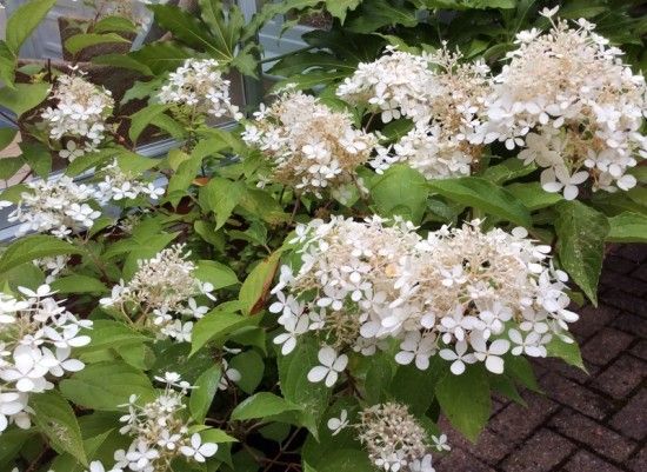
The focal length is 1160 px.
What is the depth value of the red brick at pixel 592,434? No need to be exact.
Around 91 inches.

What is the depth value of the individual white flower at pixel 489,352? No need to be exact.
Around 38 inches.

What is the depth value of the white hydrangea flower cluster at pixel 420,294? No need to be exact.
Around 37 inches.

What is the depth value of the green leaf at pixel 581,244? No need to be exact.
Around 43 inches.

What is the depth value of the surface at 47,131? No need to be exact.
Around 59 inches.

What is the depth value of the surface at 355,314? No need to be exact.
Around 40 inches.

